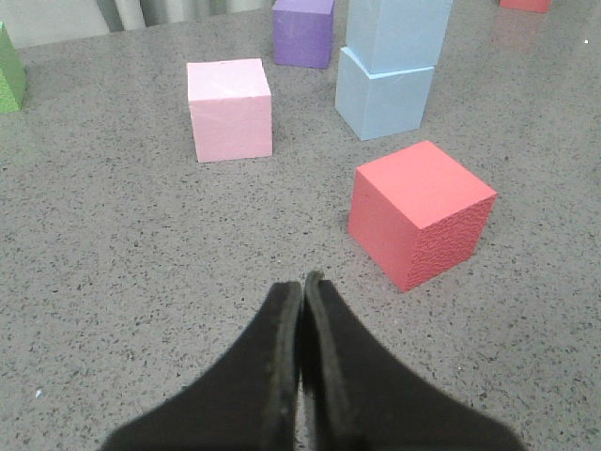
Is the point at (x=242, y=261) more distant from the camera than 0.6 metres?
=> no
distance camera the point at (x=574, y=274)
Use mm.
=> Around 307 millimetres.
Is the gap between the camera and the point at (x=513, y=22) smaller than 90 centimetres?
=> yes
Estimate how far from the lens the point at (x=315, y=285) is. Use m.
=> 0.117 metres, roughly.
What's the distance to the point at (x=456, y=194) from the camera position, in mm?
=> Its depth is about 273 millimetres.
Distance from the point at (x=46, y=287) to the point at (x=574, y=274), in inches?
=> About 13.4 inches apart.
